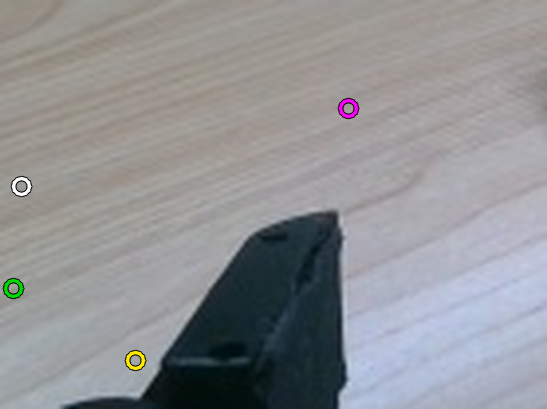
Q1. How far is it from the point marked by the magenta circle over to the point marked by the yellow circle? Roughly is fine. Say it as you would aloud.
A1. eight centimetres

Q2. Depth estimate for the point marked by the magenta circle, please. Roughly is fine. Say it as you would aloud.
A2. twenty-one centimetres

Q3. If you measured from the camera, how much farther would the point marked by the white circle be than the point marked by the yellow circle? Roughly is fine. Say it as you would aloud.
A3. three centimetres

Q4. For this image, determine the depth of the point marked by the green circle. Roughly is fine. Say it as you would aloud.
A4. eighteen centimetres

